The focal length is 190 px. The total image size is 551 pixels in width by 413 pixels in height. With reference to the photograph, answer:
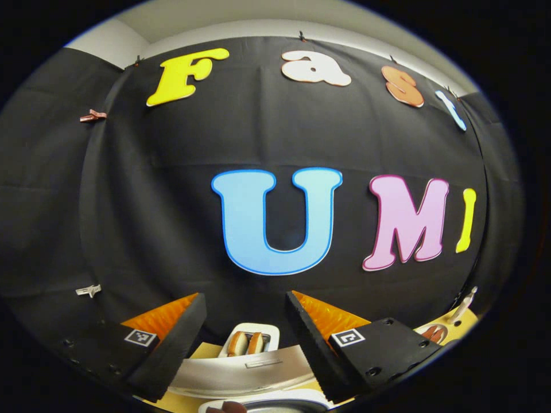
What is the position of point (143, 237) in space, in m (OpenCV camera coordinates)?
(-0.374, 0.102, 0.421)

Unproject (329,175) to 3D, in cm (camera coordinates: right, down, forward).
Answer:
(13.9, -8.9, 44.9)

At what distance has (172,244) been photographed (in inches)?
17.11

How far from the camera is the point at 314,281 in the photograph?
1.465ft

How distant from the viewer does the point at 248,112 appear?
0.458 m

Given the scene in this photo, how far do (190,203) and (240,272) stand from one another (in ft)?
0.813

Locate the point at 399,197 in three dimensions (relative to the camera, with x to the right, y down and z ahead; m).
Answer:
(0.357, -0.029, 0.437)

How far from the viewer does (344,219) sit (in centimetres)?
44.9

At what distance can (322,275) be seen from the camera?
446mm

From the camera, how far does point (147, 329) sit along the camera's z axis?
0.062 meters

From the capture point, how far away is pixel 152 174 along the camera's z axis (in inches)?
17.24

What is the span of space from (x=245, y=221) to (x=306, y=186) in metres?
0.179

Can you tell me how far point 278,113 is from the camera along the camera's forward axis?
456 millimetres

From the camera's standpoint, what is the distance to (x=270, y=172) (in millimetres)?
453

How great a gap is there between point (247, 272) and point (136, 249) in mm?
347

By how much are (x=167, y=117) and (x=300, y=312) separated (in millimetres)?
633

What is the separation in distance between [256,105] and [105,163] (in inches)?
21.62

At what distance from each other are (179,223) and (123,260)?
0.262 m
